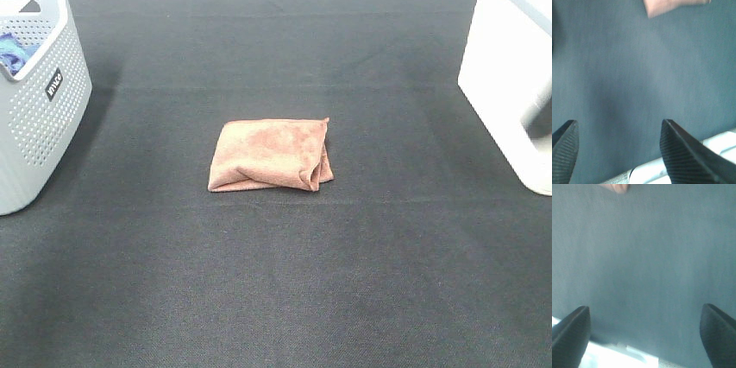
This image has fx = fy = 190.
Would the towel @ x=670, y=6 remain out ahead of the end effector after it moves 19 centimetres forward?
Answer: Yes
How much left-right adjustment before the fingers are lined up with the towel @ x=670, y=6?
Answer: 12.3 centimetres to the right
